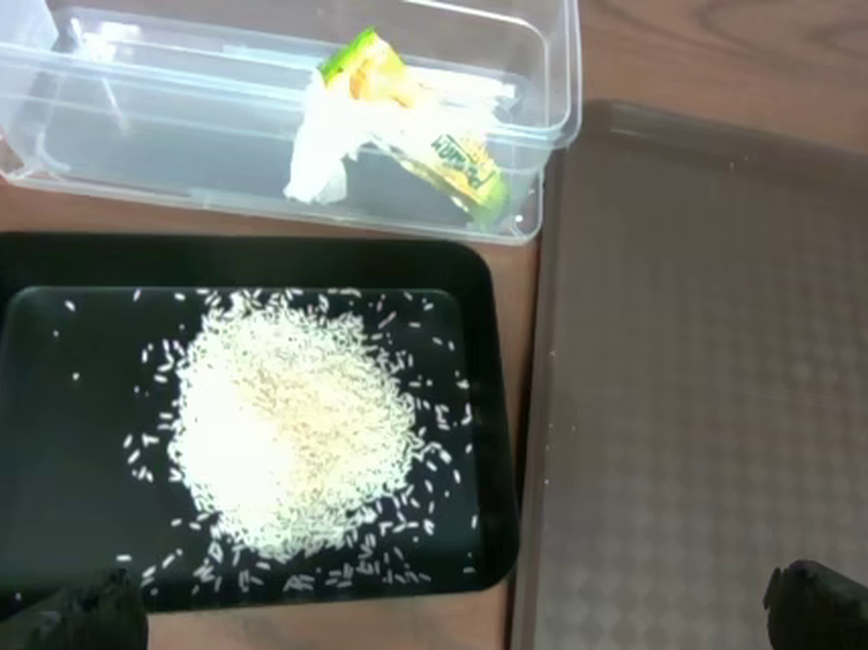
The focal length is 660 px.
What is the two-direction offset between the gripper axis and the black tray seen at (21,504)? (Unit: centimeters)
Shift 20.6 cm left and 12.5 cm down.

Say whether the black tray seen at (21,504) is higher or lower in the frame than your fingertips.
The black tray seen at (21,504) is higher in the frame.

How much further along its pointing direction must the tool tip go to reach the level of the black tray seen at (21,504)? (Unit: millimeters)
181 mm from the fingertips.

